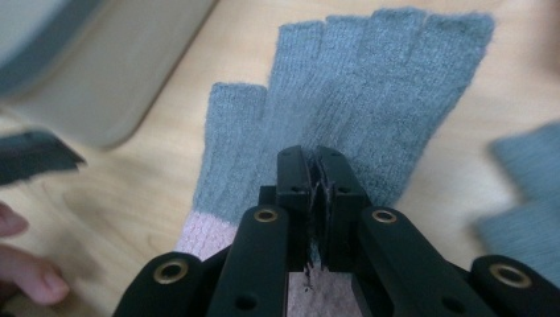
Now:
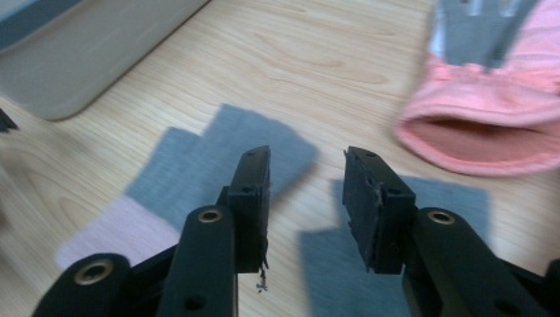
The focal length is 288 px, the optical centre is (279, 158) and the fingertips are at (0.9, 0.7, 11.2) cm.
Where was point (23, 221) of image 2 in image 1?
[113, 270]
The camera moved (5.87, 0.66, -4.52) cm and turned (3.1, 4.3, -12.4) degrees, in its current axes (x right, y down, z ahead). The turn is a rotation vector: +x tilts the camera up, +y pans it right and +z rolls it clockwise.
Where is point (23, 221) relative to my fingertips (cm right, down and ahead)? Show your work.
Same point in image 1: (113, 270)
Lens distortion: small
Corrected for the turn = (113, 270) rotated by (-3.1, -4.3, 12.4) degrees = (55, 251)
Disparity in x = 55 - 23 = 32 px
Pixels from centre = 55 - 279 = -224 px
Depth = (focal length × move right - pixels from centre × move ahead) / disparity = (288 × 5.87 - (-224) × (-4.52)) / 32 = (1690.56 - 1012.48) / 32 = 678.08 / 32 = 21.2 cm
Right of the camera ≈ -19.1 cm
Down from the camera ≈ 4.7 cm
Offset = (right, down, depth) - fingertips = (-19.1, 4.7, 21.2) - (0.9, 0.7, 11.2) = (-20.0, 4.0, 10.0) cm
Would the fingertips close on that exact spot? no
